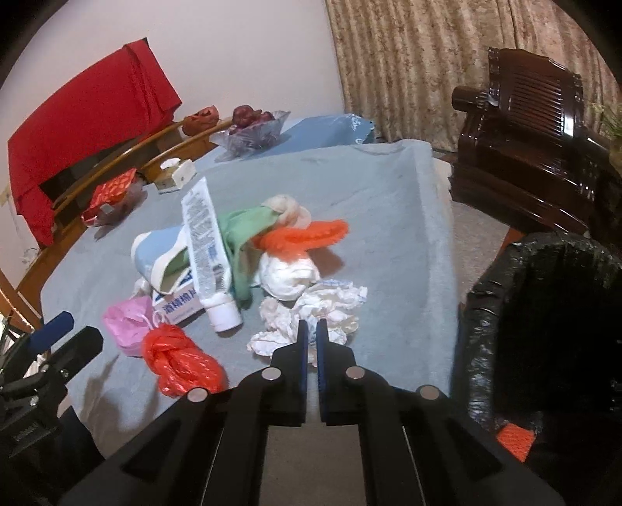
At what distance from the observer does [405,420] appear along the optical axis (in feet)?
0.205

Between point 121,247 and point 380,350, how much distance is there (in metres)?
0.545

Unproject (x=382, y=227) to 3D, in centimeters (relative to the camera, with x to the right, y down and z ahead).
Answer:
(7.7, -4.1, 25.0)

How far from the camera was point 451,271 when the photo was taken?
17.1 centimetres

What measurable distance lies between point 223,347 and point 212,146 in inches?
54.90

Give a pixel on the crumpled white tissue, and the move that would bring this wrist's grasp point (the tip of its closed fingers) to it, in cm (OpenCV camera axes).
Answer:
(311,311), offset (-0.1, -0.8, 1.5)

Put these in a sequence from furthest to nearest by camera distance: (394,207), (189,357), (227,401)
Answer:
1. (394,207)
2. (189,357)
3. (227,401)

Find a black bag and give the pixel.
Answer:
[544, 319]

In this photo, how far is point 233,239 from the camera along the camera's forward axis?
7.57 inches

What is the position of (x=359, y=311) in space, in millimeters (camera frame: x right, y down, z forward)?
(37, 37, 183)

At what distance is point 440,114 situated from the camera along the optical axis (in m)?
1.483

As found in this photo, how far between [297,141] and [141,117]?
1.035 m

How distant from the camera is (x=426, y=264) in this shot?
0.177 m

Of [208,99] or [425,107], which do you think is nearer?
[208,99]

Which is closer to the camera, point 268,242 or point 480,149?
point 268,242

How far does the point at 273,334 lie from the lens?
6.04 inches

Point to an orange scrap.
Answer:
[515,440]

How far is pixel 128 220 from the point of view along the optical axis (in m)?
0.538

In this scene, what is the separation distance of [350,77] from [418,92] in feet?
2.524

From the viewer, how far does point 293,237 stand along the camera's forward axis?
190 millimetres
